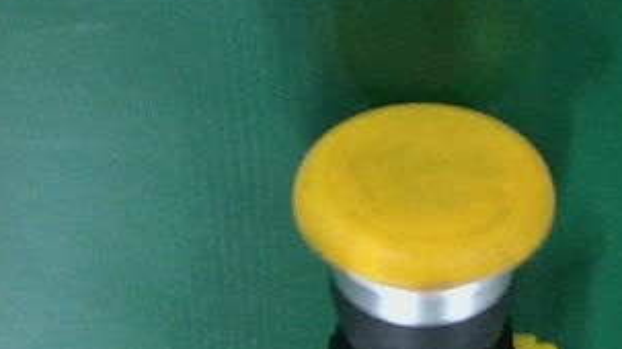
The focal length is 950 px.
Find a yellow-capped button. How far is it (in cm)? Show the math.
Location: (417, 196)
Edges: (294, 196), (553, 196)
Apparent span = 553 - 294 = 259 px
Physical span ≈ 4.1 cm
Distance from the camera = focal length · physical span / apparent span = 950 · 4.1 / 259 = 15.0 cm
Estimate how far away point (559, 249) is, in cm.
17.1
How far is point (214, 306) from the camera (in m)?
0.178
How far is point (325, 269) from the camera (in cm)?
17.4
